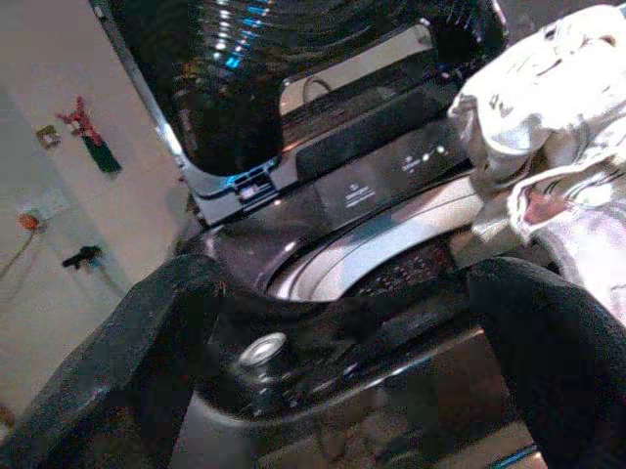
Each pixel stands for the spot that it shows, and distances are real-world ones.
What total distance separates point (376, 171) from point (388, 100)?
89 millimetres

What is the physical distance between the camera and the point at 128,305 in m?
0.072

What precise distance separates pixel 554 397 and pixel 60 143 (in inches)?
54.30

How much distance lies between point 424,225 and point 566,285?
49.7 cm

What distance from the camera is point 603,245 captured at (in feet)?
0.458

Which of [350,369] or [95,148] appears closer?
[350,369]

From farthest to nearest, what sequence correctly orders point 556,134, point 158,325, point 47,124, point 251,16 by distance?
point 47,124, point 251,16, point 556,134, point 158,325

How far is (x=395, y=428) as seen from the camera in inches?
5.74

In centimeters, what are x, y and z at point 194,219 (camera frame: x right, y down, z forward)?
(-14.3, -1.9, 46.3)

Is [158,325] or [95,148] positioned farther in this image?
[95,148]

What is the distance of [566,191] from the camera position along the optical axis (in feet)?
0.686

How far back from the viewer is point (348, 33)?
48.2 centimetres

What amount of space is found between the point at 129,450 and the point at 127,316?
0.021 m

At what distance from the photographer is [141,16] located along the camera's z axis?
1.395 feet

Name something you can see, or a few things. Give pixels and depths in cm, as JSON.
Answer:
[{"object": "raised lid", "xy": [293, 67], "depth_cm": 46.9}]

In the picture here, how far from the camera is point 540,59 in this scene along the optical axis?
237 mm

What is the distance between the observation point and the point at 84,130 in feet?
3.794

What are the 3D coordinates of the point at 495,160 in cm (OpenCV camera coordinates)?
(10.8, -4.5, 23.9)
